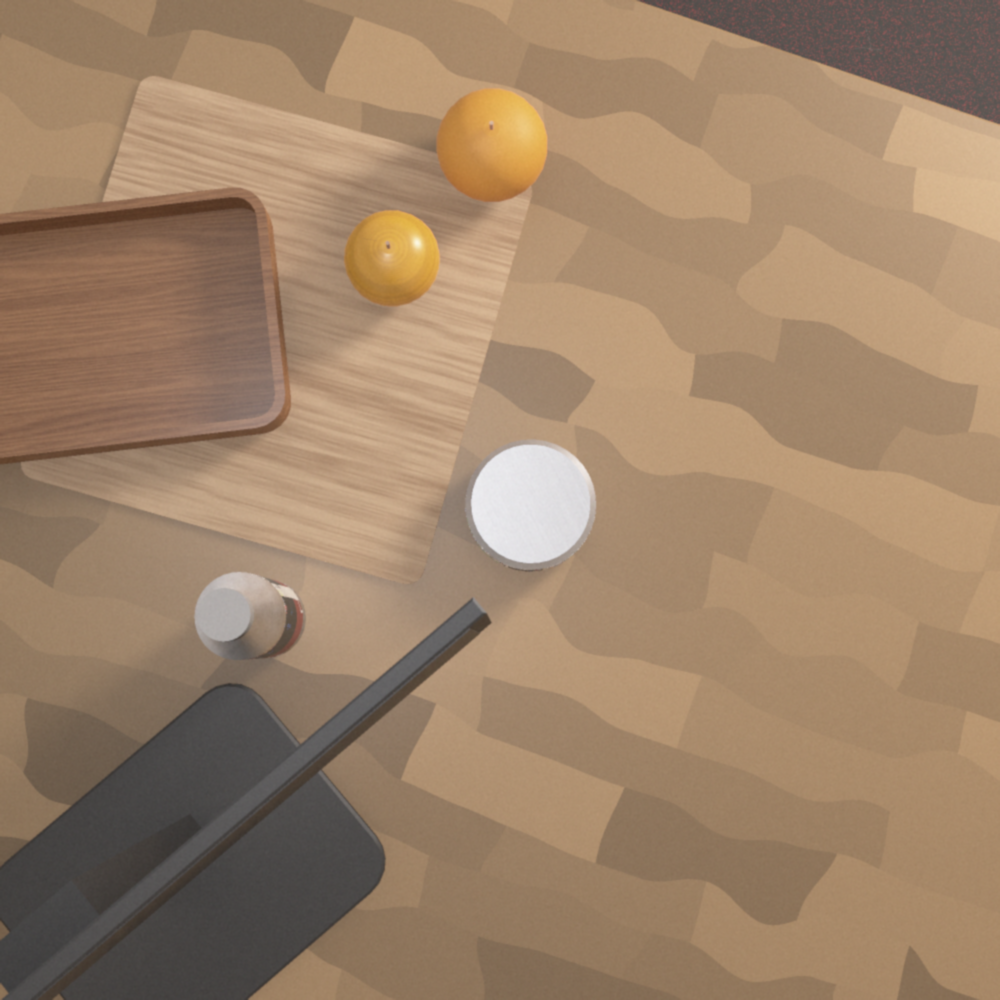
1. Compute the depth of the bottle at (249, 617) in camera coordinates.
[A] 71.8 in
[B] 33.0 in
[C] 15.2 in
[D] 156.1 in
[B] 33.0 in
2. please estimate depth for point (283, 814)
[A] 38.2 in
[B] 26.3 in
[A] 38.2 in
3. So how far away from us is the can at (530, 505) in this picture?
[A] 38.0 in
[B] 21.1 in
[A] 38.0 in
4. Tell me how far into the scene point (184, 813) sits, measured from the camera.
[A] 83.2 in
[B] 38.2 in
[B] 38.2 in
